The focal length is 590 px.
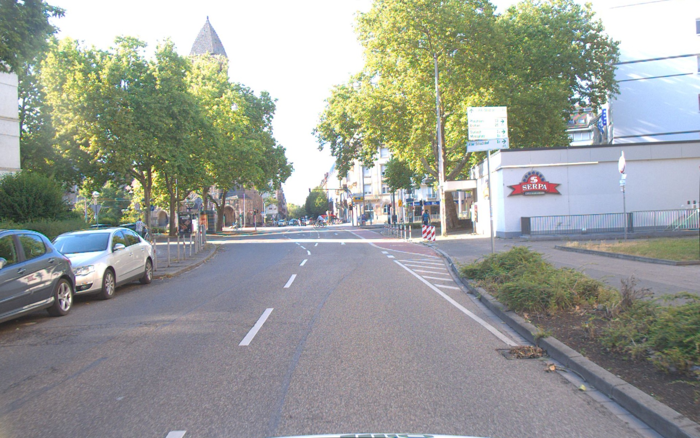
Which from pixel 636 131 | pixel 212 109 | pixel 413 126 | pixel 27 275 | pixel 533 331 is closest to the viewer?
pixel 533 331

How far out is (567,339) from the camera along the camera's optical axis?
22.6 ft

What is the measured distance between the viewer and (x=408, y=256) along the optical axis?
933 inches

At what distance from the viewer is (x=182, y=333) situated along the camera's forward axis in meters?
8.17

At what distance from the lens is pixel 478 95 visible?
119 ft

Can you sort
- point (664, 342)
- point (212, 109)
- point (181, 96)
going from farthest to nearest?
point (212, 109) → point (181, 96) → point (664, 342)

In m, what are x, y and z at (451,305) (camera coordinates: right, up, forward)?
(1.68, -1.51, 10.37)

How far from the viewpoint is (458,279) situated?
48.1 ft

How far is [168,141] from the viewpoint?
52338 mm

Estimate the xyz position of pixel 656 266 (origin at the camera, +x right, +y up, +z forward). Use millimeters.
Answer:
(7248, -1177, 14197)

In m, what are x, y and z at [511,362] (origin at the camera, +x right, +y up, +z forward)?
(1.65, -1.49, 6.26)

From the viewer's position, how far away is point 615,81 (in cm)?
4228

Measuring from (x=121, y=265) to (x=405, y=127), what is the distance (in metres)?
26.9

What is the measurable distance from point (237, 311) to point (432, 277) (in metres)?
6.57

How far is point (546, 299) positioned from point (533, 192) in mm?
22825

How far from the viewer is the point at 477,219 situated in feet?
131

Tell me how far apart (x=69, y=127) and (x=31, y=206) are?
20.9 meters

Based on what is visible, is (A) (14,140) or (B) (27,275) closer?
(B) (27,275)

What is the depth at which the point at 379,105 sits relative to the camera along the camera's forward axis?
127 ft

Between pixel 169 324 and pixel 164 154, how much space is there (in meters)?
45.2

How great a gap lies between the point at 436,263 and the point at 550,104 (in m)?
21.3

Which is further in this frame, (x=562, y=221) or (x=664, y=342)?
(x=562, y=221)

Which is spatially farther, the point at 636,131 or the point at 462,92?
the point at 636,131
